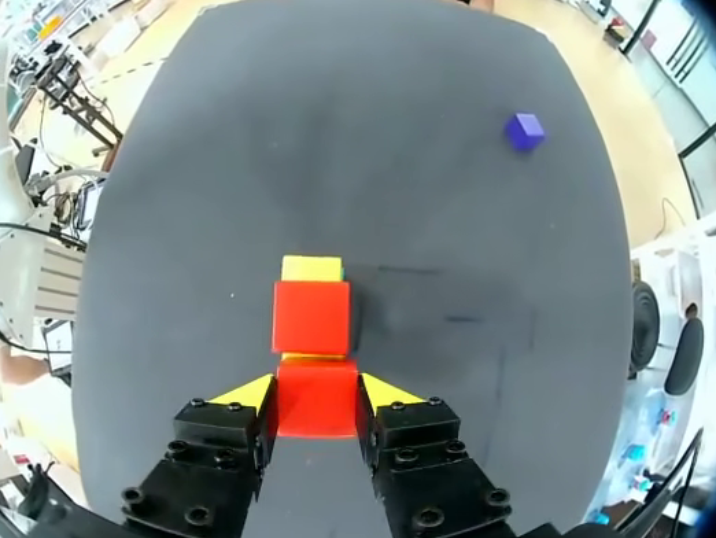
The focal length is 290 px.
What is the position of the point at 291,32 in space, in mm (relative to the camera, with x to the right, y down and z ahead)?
(-83, -336, 300)

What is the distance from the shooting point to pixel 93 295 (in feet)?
0.74

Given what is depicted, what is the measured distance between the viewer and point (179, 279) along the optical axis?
23.3 cm

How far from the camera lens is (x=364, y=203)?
0.25 m

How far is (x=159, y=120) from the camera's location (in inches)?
10.64

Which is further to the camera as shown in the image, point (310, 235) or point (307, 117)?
point (307, 117)

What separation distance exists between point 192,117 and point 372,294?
0.948ft

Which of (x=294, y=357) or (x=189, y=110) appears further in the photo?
(x=189, y=110)

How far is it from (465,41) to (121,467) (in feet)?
2.34

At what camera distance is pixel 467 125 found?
0.27 metres

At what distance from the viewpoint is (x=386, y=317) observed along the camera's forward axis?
9.09 inches

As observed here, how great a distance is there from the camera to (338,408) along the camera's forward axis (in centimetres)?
10.1

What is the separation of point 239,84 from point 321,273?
290 mm

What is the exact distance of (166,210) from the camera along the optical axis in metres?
0.25

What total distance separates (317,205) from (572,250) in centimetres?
26.5

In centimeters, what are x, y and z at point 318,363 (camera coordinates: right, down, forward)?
(-1.5, 3.7, 10.8)

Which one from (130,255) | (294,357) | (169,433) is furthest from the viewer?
(130,255)

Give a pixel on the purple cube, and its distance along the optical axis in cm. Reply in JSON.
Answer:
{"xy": [526, 129], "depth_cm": 24.1}
